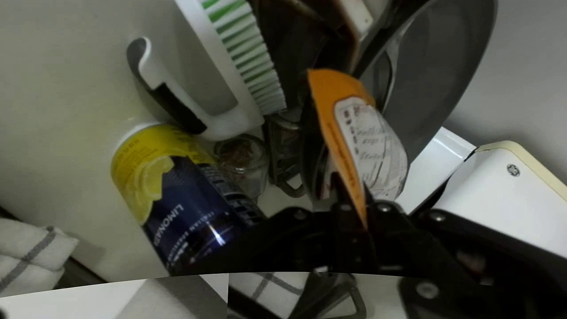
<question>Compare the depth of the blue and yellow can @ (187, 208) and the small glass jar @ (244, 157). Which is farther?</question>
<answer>the small glass jar</answer>
